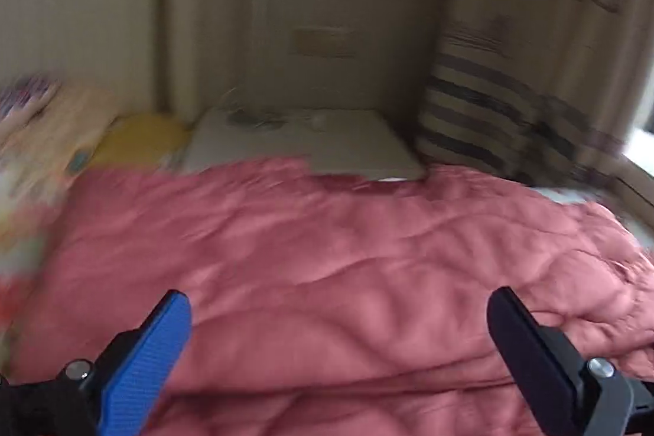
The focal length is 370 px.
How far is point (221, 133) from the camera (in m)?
0.886
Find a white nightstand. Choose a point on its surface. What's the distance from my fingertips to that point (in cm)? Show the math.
Where the fingertips would meet: pixel (338, 287), depth: about 13.1 cm
White nightstand: pixel (305, 145), depth: about 87.6 cm
Ahead = object depth - fingertip depth = 87.6 - 13.1 = 74.5 cm
Right of the fingertips: about -8.0 cm
Down from the fingertips: about -14.7 cm
Distance = sqrt(ahead^2 + right^2 + down^2) = sqrt(74.5^2 + (-8.0)^2 + (-14.7)^2) = 76.4 cm
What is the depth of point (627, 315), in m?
0.224
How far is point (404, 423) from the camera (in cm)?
17.2
